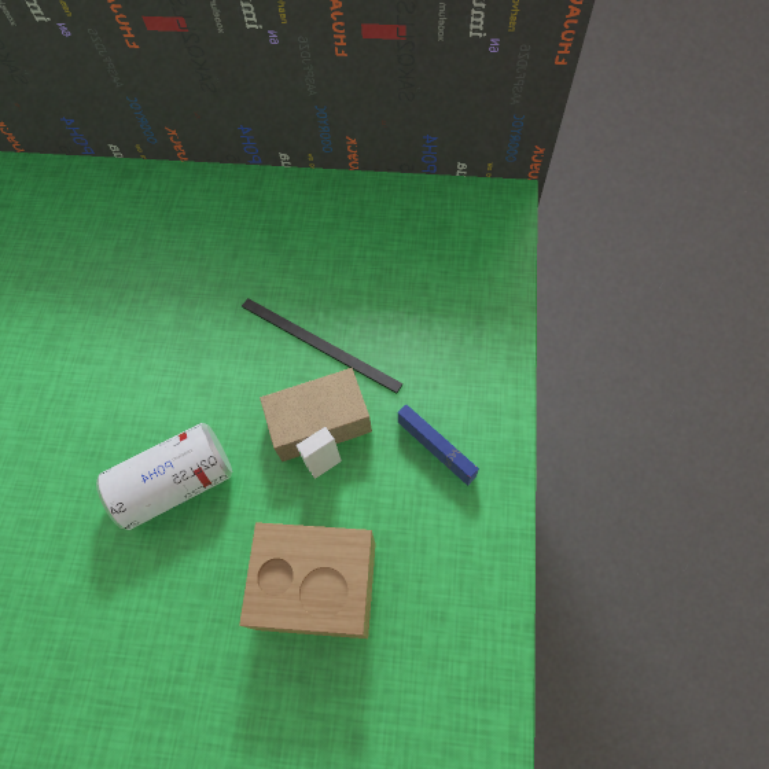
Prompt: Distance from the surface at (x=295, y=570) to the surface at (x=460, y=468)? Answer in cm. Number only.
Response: 19.6

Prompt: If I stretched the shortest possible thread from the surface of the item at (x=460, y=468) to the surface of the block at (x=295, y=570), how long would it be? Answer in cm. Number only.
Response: 11.3

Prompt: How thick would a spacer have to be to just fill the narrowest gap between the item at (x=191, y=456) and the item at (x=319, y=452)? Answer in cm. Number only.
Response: 7.6

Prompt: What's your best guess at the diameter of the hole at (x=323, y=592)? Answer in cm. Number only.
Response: 4.4

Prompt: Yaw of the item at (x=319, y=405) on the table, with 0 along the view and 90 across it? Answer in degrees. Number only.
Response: 76

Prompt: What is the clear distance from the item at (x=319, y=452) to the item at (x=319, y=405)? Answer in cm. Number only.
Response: 0.5

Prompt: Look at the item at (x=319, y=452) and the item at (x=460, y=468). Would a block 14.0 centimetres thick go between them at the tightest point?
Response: no

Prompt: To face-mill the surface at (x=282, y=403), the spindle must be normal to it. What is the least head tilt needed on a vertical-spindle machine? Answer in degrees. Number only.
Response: 0

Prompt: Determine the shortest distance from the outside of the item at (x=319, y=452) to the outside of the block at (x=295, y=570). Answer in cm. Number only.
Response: 6.5

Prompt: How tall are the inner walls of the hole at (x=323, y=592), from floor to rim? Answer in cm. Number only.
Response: 0.4

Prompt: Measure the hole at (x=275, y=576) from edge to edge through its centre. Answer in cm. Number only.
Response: 3.3

